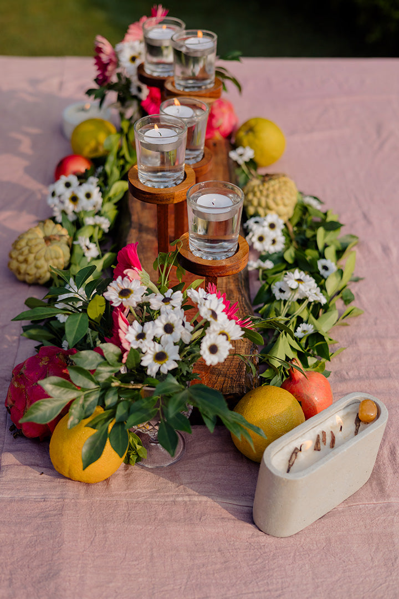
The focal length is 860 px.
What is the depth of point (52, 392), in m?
0.734
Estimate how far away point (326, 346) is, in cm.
93.9
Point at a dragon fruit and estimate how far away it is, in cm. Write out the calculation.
Position in the image: (32, 390)
Edges: (21, 432), (51, 345)
Apparent span = √((51 - 21)² + (432 - 345)²) = 92 px
Real span ≈ 8.8 cm
Depth = focal length · real span / apparent span = 860 · 8.8 / 92 = 82.3 cm
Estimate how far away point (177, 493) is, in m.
0.809
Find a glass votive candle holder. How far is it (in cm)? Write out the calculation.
Position in the image: (214, 218)
Edges: (211, 259), (216, 181)
Apparent span = √((216 - 211)² + (259 - 181)²) = 78 px
Real span ≈ 7.4 cm
Depth = focal length · real span / apparent span = 860 · 7.4 / 78 = 81.6 cm
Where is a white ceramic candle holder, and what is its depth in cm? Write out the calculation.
Position in the image: (316, 469)
Edges: (257, 526), (381, 402)
Apparent span = √((381 - 257)² + (526 - 402)²) = 175 px
Real span ≈ 15.5 cm
Depth = focal length · real span / apparent span = 860 · 15.5 / 175 = 76.2 cm
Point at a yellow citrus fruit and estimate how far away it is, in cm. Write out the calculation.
Position in the image: (267, 417)
Edges: (241, 453), (286, 391)
Apparent span = √((286 - 241)² + (453 - 391)²) = 77 px
Real span ≈ 7.2 cm
Depth = focal length · real span / apparent span = 860 · 7.2 / 77 = 80.4 cm
